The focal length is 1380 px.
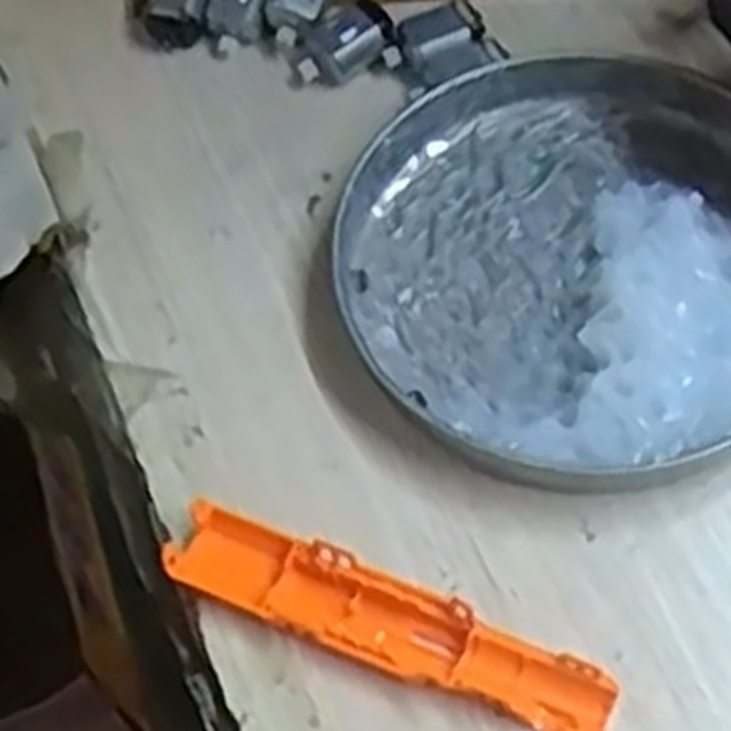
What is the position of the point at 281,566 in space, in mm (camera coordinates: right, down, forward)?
(-22, 54, 369)

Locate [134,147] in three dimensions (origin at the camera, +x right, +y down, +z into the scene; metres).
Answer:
(-0.074, -0.070, 0.452)

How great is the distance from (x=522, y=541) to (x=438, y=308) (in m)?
0.078

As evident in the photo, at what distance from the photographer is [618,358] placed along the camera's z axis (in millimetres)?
382

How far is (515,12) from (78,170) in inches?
6.13

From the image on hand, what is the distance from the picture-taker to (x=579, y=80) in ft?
1.448

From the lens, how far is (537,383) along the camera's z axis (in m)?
0.399

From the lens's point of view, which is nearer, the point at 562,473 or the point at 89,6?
the point at 562,473

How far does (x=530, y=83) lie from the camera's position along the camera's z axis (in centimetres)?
44.2

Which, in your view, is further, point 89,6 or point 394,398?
point 89,6

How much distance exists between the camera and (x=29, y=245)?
0.433m

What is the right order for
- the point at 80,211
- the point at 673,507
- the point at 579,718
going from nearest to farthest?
the point at 579,718, the point at 673,507, the point at 80,211

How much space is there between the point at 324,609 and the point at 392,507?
38 millimetres

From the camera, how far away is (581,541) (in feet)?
1.236

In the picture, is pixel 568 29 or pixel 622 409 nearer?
pixel 622 409

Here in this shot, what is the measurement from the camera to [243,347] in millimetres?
414

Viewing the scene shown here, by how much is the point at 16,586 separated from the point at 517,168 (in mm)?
751

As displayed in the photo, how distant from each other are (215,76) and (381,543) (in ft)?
0.582

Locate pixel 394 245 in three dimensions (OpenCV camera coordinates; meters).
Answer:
(0.009, -0.036, 0.423)

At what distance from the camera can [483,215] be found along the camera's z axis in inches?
16.90

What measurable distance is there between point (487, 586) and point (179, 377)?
0.111 metres

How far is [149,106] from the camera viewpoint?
460 millimetres

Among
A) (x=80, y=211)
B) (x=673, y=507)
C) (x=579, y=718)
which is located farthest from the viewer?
(x=80, y=211)
